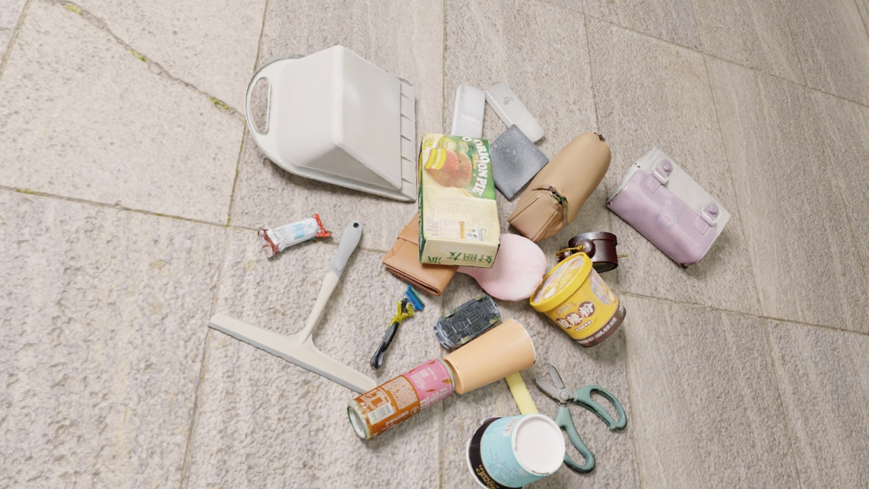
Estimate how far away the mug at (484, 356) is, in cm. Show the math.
Edge pixels: (451, 370), (530, 337)
Real size ≈ 12.6 cm
Size in pixels = sqrt((530 - 451)^2 + (370 - 337)^2) = 86 px
Focal length ≈ 620 px
Depth = focal length * real size / size in pixels = 620 * 12.6 / 86 = 90.8 cm
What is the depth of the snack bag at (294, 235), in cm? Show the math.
Edge pixels: (262, 245), (322, 223)
Real size ≈ 9.4 cm
Size in pixels = sqrt((322 - 262)^2 + (245 - 223)^2) = 64 px
Depth = focal length * real size / size in pixels = 620 * 9.4 / 64 = 91.1 cm
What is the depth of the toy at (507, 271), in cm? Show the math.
Edge pixels: (457, 271), (546, 258)
Real size ≈ 14.5 cm
Size in pixels = sqrt((546 - 457)^2 + (271 - 258)^2) = 90 px
Depth = focal length * real size / size in pixels = 620 * 14.5 / 90 = 99.9 cm
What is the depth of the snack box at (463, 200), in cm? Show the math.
Edge pixels: (457, 135), (457, 265)
Real size ≈ 20.3 cm
Size in pixels = 265 - 135 = 130 px
Depth = focal length * real size / size in pixels = 620 * 20.3 / 130 = 96.8 cm
